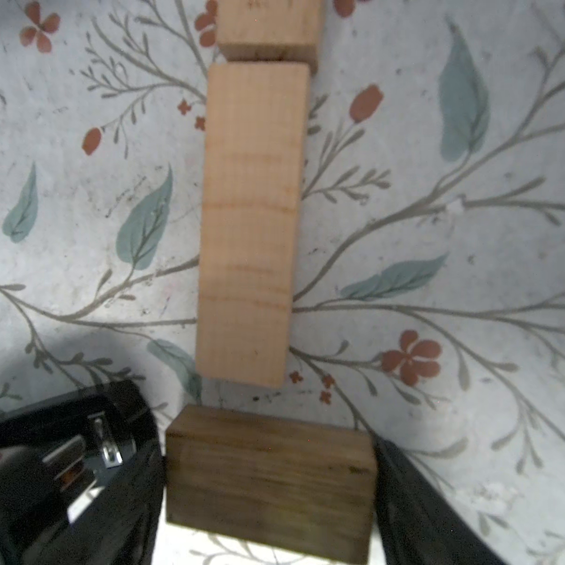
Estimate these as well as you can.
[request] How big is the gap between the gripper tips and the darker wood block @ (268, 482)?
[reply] 0.4 inches, roughly.
